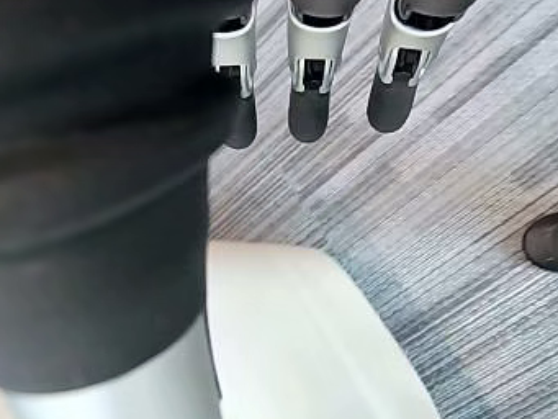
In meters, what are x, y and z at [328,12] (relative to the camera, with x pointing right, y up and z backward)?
(0.013, 0.050, -0.121)

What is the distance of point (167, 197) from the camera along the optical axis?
2.61 inches

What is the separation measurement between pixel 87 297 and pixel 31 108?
0.026 metres

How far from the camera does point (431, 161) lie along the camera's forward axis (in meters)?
0.581

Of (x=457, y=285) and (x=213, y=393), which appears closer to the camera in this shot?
(x=213, y=393)

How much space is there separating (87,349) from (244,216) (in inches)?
24.63

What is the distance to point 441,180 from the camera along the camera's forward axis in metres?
0.576

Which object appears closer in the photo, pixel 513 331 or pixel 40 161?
pixel 40 161

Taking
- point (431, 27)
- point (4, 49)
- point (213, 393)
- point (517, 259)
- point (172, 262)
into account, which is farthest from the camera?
point (517, 259)

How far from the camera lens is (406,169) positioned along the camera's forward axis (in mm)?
594

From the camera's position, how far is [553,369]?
531mm

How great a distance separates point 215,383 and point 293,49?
10.5cm

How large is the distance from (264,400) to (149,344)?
296mm

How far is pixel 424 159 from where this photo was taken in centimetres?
58.4

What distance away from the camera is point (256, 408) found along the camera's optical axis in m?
0.339

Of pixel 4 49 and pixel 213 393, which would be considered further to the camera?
pixel 213 393

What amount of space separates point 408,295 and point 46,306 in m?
0.566

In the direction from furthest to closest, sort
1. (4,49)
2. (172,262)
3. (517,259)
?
1. (517,259)
2. (172,262)
3. (4,49)

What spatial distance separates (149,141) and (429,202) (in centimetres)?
55.5

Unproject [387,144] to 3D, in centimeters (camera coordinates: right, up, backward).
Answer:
(13.5, 8.0, -60.5)

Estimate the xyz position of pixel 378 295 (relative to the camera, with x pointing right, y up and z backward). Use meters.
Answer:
(0.123, -0.104, -0.607)

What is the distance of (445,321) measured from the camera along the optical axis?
57.6 centimetres

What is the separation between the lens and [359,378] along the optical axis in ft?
1.493
